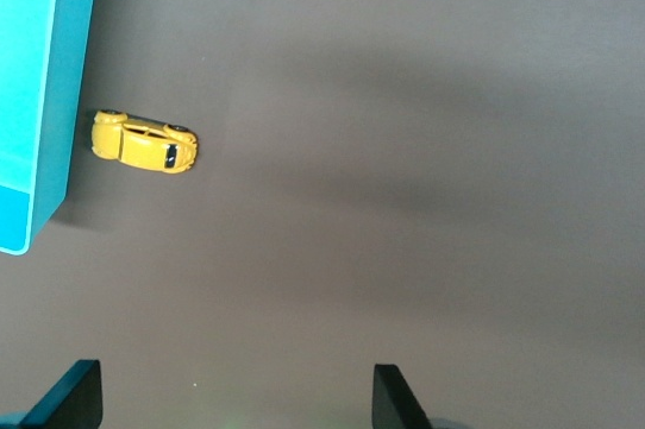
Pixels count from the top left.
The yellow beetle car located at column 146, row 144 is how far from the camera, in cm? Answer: It's 44.8 cm away.
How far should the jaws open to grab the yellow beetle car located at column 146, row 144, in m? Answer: About 0.048 m across.
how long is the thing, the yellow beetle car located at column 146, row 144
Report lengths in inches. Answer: Looks like 4.2 in.
